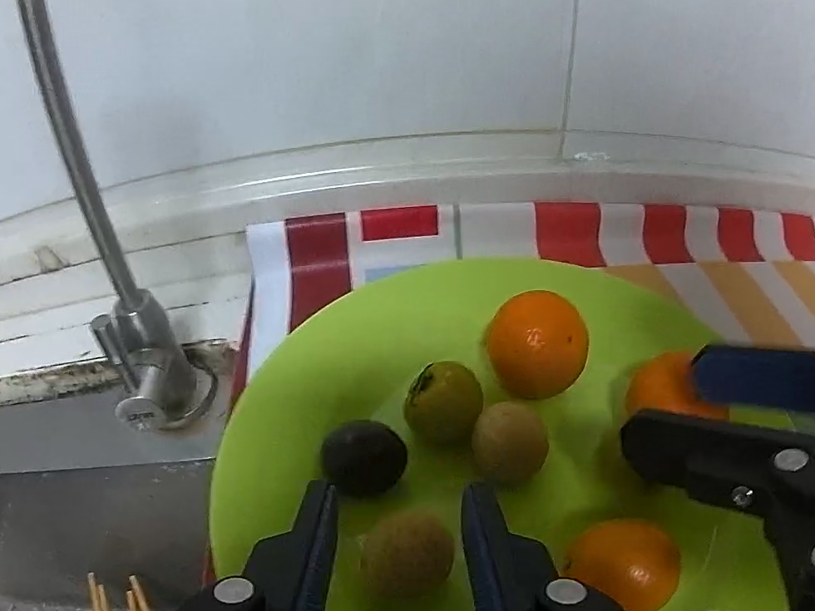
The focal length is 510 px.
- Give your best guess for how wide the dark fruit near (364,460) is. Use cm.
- 2.7 cm.
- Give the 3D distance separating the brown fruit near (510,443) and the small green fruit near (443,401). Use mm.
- 26 mm.
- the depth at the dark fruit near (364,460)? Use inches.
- 6.1 in.
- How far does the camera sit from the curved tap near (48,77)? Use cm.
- 11.3 cm.
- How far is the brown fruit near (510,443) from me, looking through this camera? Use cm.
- 16.0 cm.
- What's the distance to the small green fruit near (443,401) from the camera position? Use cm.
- 17.0 cm.
